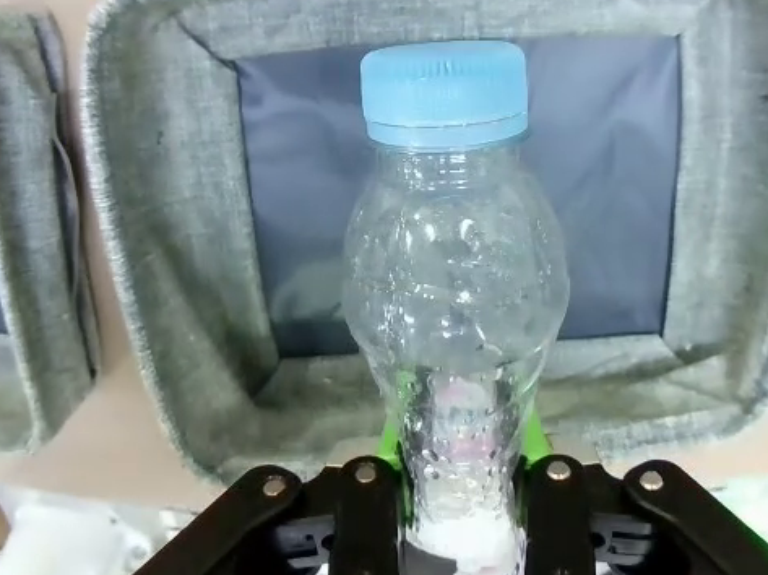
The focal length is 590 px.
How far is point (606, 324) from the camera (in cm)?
30.3
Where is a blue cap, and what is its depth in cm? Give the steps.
Pixel: (435, 95)
Opposite edges: (362, 100), (526, 91)
Span in pixels = √((526 − 362)² + (100 − 91)²) = 164 px
Actual span ≈ 2.8 cm
Distance from the camera = focal length × actual span ÷ span in pixels = 590 × 2.8 ÷ 164 = 10.1 cm
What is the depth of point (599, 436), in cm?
25.5
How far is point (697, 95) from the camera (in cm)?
26.2
